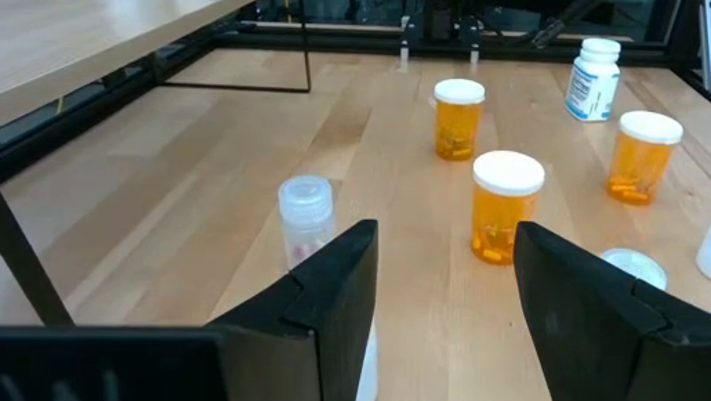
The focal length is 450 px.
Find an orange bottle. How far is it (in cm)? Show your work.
Pixel: (508, 206)
Edges: (506, 263), (509, 151)
Span in the image = sqrt((509 - 506)^2 + (263 - 151)^2) = 112 px
Real span: about 7.6 cm
Distance = focal length * real span / span in the image = 450 * 7.6 / 112 = 30.5 cm
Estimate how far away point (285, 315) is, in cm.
6.2
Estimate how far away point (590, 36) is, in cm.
78.2
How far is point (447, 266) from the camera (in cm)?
30.6
